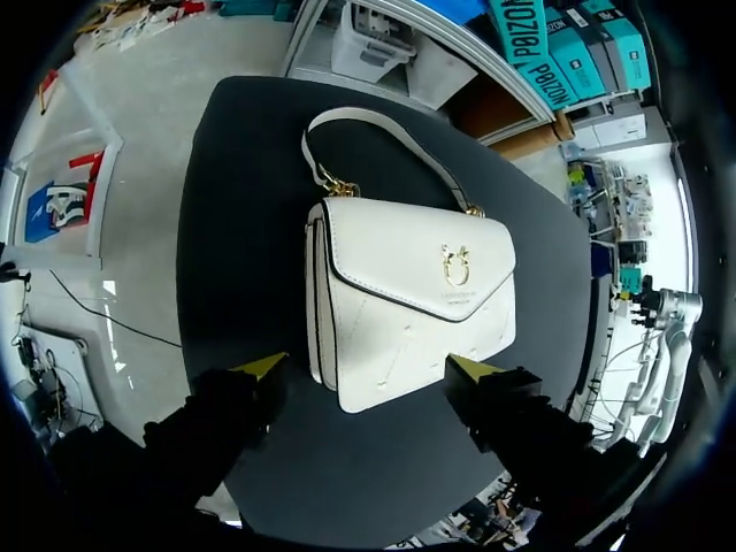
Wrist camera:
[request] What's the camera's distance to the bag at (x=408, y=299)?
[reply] 13.7 centimetres
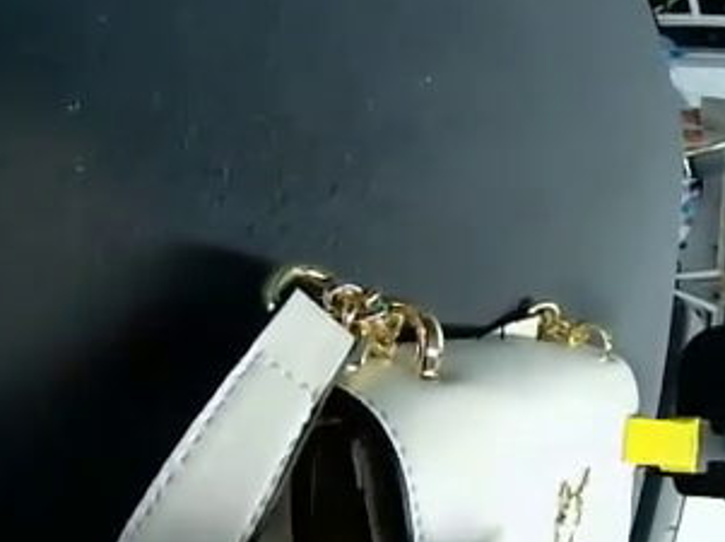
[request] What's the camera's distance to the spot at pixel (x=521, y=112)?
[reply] 20.8 centimetres
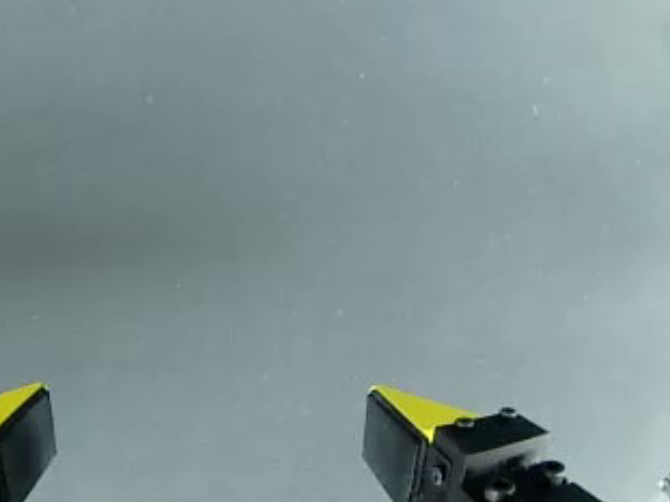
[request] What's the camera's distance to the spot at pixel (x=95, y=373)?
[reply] 28.6 centimetres
